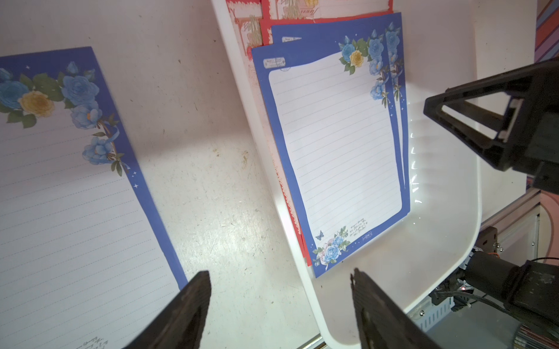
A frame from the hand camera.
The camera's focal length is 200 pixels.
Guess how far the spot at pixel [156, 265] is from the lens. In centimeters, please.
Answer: ~18.5 centimeters
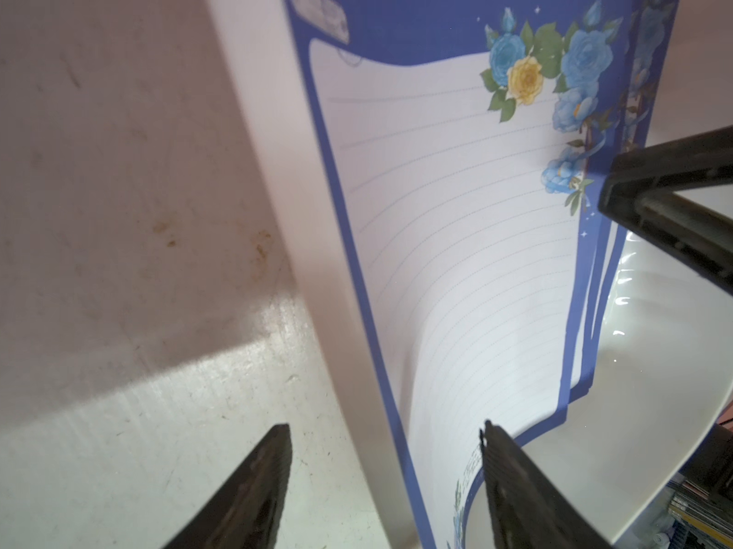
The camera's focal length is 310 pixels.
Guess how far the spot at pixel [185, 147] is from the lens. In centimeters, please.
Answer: ~9.4 centimeters
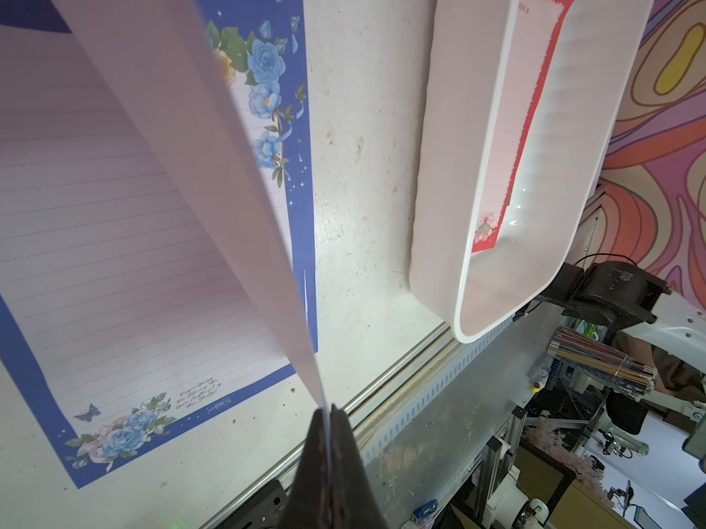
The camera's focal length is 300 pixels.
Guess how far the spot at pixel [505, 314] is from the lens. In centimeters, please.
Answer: ~33.3 centimeters
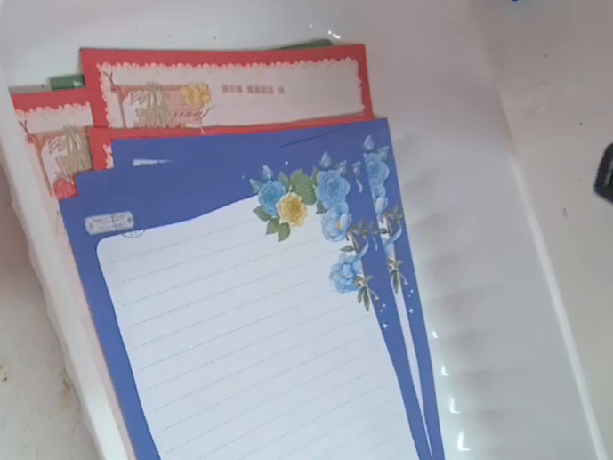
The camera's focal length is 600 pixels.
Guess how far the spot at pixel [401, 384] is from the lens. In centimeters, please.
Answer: ~35.4 centimeters
